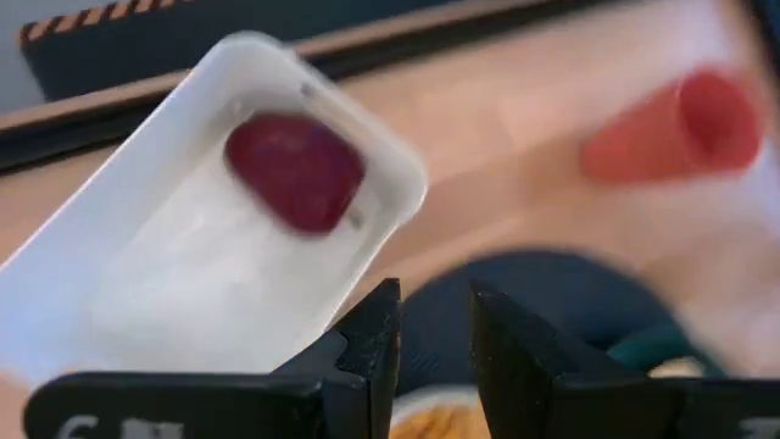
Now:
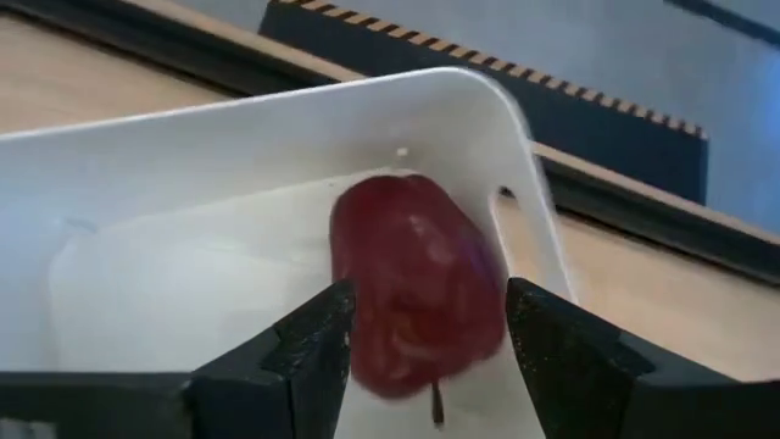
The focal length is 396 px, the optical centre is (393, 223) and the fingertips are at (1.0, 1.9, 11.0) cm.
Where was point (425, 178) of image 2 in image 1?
[258, 116]
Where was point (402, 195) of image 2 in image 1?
[257, 130]
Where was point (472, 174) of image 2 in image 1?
[282, 91]
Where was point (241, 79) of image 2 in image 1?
[92, 133]
